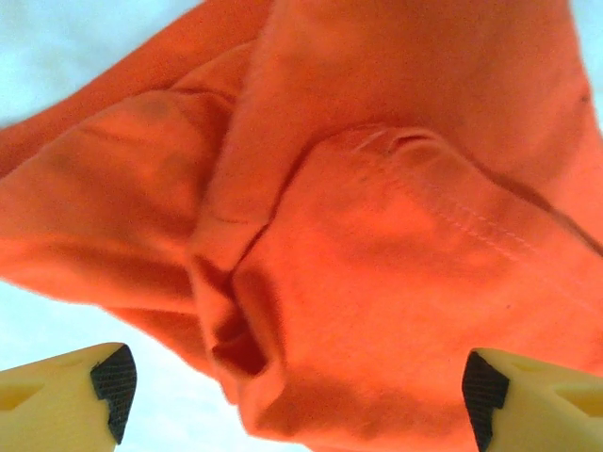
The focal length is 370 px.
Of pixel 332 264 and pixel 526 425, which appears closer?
pixel 526 425

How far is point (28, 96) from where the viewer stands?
11.0 centimetres

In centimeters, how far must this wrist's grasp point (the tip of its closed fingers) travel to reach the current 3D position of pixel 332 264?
4.6

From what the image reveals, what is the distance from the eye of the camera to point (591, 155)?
0.139 metres

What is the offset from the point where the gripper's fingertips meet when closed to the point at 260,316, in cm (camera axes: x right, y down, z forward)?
(-1.3, -0.4, 3.4)

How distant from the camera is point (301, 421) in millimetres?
142

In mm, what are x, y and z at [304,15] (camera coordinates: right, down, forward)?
(3, -65, 111)

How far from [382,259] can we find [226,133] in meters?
0.070

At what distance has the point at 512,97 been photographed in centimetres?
12.9

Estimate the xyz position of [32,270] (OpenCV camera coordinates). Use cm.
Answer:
(-8.1, 1.3, 11.2)

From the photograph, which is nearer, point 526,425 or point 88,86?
point 526,425

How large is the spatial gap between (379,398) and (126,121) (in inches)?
5.47

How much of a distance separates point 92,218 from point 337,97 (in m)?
0.086

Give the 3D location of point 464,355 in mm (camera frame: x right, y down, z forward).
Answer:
(71, 53, 155)

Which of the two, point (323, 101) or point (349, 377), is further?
point (349, 377)

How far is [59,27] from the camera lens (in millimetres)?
105

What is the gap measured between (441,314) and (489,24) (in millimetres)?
104

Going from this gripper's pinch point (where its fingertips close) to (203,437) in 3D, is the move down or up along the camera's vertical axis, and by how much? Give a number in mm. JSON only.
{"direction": "down", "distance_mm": 56}

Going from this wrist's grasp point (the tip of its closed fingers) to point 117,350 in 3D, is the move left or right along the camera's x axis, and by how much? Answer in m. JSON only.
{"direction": "left", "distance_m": 0.043}

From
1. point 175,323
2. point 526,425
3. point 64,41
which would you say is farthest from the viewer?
point 175,323

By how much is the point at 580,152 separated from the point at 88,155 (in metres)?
0.171

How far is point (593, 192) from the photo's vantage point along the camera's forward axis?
0.144 m

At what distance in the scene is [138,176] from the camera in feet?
0.375

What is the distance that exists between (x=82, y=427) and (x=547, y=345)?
0.181 metres

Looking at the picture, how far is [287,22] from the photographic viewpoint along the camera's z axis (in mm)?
111

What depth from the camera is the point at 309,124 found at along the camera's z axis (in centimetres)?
12.0

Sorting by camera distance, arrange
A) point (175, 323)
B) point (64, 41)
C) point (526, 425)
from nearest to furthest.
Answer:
point (526, 425) < point (64, 41) < point (175, 323)
